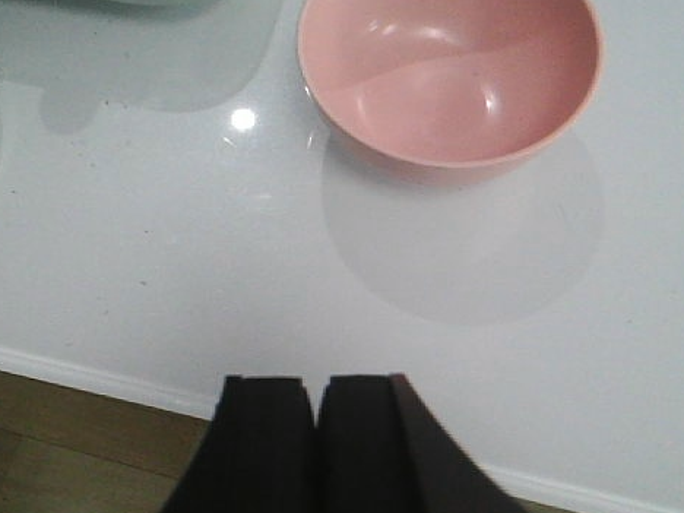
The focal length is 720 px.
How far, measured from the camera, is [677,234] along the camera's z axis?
0.351 metres

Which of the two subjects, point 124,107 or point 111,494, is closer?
point 124,107

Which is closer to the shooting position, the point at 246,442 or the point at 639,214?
the point at 246,442

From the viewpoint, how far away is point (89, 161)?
0.360 m

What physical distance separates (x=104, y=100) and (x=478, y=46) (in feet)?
0.649

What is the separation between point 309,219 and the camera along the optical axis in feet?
1.152

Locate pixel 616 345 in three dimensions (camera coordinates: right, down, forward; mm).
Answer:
(121, 39, 329)

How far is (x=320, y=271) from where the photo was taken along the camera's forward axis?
340mm

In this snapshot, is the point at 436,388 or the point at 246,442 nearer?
the point at 246,442

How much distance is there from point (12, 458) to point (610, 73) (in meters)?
0.973

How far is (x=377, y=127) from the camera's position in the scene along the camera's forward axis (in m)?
0.358

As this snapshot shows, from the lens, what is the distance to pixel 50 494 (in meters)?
1.014

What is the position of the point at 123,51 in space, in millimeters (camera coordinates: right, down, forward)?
(-120, -112, 387)

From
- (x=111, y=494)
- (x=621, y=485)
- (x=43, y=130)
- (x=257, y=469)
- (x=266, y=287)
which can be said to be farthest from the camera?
(x=111, y=494)

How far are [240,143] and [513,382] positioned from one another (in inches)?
6.93

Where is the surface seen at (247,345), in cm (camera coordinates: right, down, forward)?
(-4.3, 4.0, 32.5)

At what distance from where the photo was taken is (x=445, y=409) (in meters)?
0.316

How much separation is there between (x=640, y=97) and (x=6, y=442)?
987 millimetres

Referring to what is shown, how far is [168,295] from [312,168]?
0.096 metres

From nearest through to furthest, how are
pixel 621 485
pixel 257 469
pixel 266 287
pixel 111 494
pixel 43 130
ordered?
pixel 257 469, pixel 621 485, pixel 266 287, pixel 43 130, pixel 111 494

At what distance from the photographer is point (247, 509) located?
0.080 meters

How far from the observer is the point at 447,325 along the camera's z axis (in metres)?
0.332

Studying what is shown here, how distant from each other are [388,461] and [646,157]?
320 millimetres
